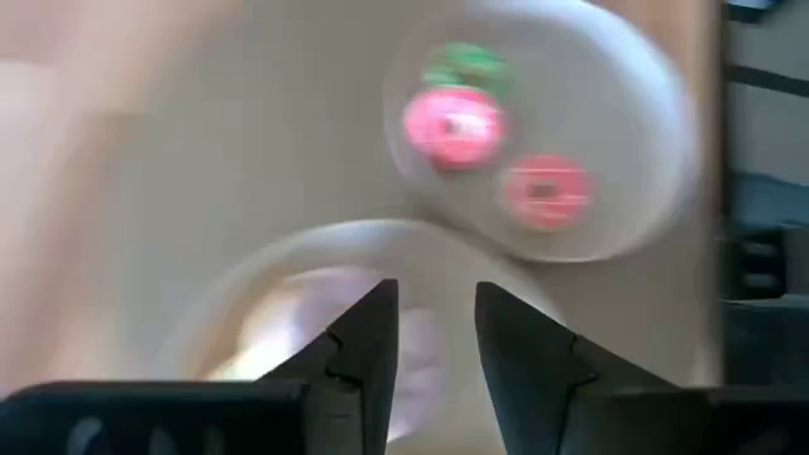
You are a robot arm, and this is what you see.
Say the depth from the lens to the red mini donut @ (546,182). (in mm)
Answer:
251 millimeters
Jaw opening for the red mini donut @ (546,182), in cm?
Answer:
6 centimeters
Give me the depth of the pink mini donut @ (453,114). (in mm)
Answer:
247 millimeters
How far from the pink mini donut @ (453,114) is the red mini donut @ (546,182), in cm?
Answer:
7 centimeters
